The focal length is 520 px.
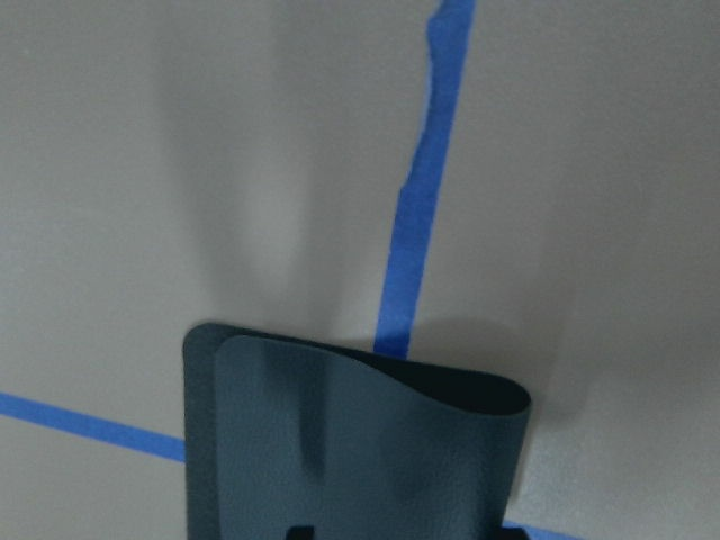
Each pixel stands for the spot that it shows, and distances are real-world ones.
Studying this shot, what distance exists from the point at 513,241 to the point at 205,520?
144 mm

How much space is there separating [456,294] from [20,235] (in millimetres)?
137

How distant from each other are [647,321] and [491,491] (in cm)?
6.1

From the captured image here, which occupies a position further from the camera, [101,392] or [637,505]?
[101,392]

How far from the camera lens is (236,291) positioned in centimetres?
15.6

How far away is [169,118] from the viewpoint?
0.463 ft

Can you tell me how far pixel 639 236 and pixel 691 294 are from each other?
0.02 metres

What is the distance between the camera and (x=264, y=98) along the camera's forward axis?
5.28 inches

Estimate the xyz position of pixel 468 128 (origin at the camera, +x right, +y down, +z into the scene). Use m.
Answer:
(0.026, -0.034, 0.127)

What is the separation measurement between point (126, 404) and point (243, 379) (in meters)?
0.05

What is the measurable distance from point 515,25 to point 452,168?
35mm

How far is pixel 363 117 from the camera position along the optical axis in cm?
13.1

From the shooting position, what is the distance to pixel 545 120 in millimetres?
123

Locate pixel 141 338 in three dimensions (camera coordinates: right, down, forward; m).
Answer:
(-0.071, 0.023, 0.169)

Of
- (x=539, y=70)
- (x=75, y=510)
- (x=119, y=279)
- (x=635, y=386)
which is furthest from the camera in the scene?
(x=75, y=510)

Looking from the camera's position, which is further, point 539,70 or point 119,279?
point 119,279

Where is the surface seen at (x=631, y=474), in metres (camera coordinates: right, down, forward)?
(0.079, 0.060, 0.150)

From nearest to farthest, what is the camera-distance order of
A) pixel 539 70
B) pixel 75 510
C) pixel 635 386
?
pixel 539 70 → pixel 635 386 → pixel 75 510

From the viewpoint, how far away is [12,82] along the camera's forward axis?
146mm

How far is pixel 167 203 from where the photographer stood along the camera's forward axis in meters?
0.15

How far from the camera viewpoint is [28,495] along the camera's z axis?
0.675ft

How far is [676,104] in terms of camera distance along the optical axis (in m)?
0.12

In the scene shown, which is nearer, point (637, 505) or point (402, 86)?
point (402, 86)
